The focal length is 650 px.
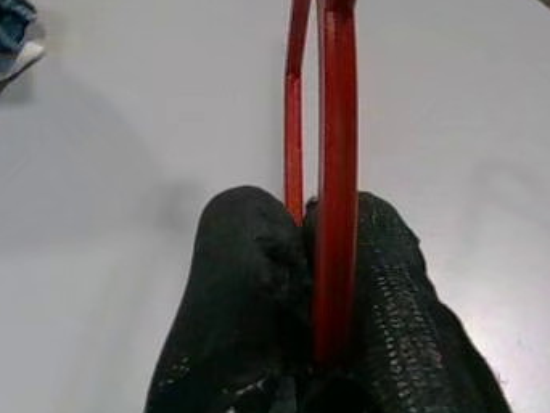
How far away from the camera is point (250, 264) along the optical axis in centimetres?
6.9

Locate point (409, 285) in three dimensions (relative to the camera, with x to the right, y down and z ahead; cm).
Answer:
(1.4, 0.8, 6.8)

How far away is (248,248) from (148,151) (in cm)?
20.6

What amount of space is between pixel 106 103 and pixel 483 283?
180mm

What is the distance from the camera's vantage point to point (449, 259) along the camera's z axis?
9.26 inches

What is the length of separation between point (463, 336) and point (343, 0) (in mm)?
36

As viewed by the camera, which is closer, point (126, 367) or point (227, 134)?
point (126, 367)

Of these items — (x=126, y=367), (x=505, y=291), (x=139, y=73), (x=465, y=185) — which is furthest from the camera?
(x=139, y=73)

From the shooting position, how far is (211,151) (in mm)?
271

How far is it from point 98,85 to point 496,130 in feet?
0.615

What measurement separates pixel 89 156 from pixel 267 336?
220 mm

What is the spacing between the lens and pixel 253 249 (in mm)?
71

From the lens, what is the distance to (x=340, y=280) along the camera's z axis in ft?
0.213

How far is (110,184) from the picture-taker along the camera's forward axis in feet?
0.827

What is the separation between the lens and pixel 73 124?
28.2 cm

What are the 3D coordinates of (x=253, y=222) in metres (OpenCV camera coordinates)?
(-0.003, 0.002, 0.076)

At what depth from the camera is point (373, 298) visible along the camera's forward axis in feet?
0.218

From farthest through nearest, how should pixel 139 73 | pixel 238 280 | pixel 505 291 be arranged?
pixel 139 73
pixel 505 291
pixel 238 280

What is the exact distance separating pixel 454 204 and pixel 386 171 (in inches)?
1.21

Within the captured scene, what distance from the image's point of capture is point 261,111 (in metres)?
0.298

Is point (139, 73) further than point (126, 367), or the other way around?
point (139, 73)

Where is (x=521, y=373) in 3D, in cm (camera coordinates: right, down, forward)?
(7.3, 4.9, 19.9)

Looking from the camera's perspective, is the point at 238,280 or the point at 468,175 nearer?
the point at 238,280
